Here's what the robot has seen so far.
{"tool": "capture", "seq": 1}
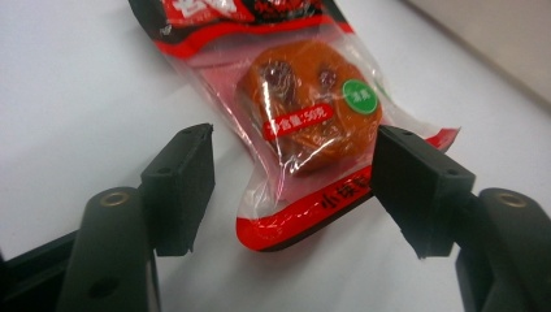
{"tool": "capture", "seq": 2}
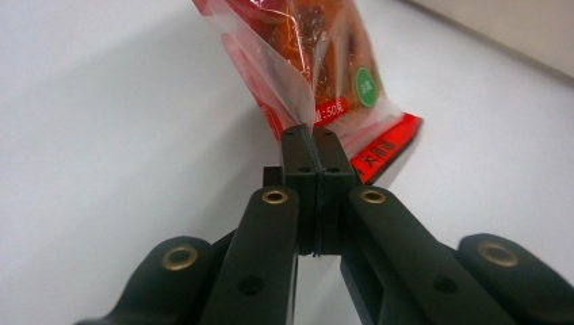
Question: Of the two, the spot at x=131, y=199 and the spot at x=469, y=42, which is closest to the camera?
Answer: The spot at x=131, y=199

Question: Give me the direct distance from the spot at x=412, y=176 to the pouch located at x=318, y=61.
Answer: 75 millimeters

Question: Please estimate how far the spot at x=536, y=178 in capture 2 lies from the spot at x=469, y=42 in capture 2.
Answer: 106 millimeters

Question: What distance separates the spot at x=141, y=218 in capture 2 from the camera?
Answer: 122 millimeters

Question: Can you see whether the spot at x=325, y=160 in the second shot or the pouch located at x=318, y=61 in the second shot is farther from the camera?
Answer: The pouch located at x=318, y=61 in the second shot

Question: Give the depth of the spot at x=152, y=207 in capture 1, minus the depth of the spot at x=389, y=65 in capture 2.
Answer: -117 millimeters

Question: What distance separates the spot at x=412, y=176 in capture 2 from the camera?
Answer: 146 millimeters

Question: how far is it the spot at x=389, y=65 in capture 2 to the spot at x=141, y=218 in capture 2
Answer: 163 millimeters

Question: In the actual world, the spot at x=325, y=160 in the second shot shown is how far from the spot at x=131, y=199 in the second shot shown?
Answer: 88 millimeters

